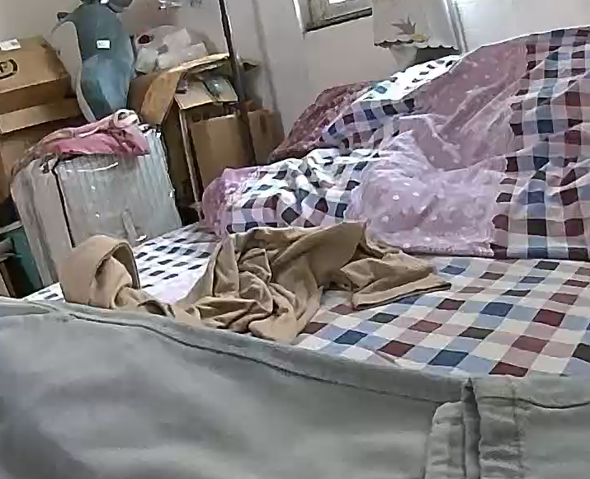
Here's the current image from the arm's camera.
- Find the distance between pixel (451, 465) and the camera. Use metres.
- ~0.212 m.
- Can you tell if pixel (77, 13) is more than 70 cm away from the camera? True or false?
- True.
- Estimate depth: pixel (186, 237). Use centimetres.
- ~102.5 cm.
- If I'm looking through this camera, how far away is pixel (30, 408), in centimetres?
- ~25.3 cm.
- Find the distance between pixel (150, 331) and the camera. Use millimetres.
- ~317 mm.
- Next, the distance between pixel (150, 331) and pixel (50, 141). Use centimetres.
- ~122.7 cm.
